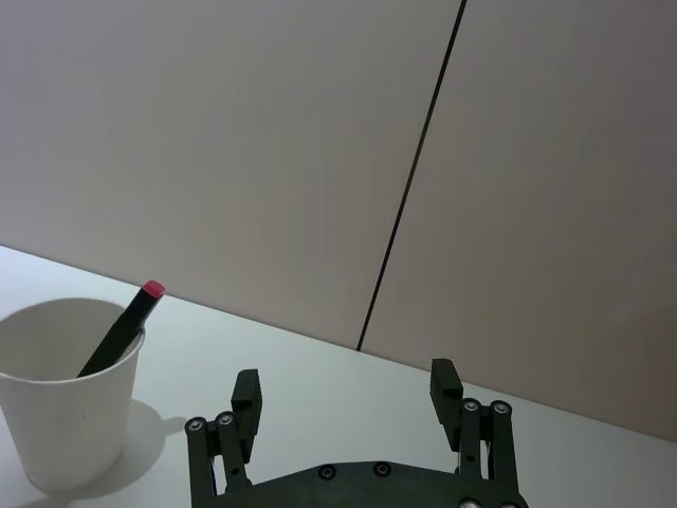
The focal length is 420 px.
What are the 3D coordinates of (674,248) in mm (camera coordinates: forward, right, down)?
(361, 296, -5)

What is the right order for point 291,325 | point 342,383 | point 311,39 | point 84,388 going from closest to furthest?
point 84,388
point 311,39
point 342,383
point 291,325

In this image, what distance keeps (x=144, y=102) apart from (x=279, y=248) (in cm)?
20.1

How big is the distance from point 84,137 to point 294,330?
315mm

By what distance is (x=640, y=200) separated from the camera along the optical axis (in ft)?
1.156

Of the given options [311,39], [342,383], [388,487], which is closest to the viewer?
[388,487]

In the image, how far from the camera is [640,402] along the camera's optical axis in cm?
43.2

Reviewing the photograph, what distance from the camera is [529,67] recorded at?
1.092ft

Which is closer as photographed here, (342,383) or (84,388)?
(84,388)

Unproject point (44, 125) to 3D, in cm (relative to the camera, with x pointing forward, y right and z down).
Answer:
(45.0, -31.7, -14.1)

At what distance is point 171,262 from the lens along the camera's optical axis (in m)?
0.491

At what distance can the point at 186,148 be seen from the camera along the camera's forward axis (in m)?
0.428

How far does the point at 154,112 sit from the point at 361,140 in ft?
0.697

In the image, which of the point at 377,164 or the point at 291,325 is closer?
the point at 377,164

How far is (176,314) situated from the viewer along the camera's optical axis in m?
0.482

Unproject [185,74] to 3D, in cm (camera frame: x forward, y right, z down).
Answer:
(39.7, -14.4, -17.3)

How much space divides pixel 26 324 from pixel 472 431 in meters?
0.279

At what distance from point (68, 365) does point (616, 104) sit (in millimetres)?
460

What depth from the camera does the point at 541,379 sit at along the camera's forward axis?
44.7cm

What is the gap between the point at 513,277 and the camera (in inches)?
16.02

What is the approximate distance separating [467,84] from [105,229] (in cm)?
42.5

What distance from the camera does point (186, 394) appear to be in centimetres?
38.1

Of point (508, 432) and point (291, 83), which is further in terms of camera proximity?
point (291, 83)
